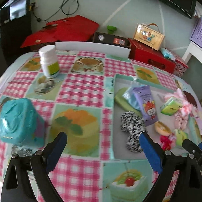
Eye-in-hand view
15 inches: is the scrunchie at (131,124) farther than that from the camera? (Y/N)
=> N
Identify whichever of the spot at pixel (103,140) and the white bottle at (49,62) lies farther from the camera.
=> the white bottle at (49,62)
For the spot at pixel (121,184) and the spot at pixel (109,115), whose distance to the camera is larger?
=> the spot at pixel (109,115)
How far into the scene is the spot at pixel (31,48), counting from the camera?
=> about 20.0 inches
